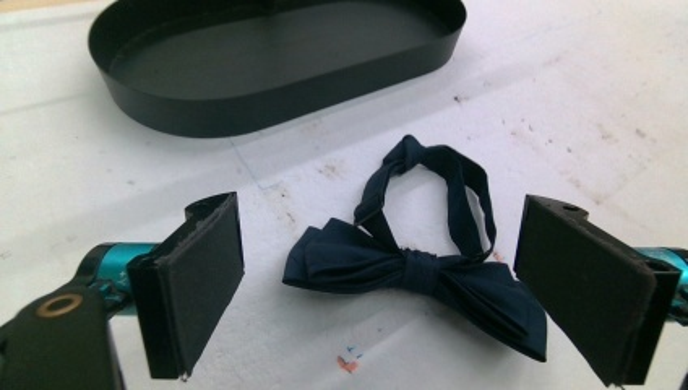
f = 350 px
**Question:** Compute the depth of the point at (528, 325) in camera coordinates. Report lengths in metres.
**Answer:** Looks like 0.153 m.

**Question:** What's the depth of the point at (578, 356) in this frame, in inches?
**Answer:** The depth is 6.6 in.

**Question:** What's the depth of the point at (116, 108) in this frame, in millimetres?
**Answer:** Around 235 mm.

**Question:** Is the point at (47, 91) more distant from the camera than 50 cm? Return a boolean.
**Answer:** false

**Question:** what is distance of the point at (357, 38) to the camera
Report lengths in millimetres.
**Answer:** The point at (357, 38) sits about 319 mm away.

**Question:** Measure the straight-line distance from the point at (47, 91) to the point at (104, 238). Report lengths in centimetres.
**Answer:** Roughly 13.4 cm in a straight line.

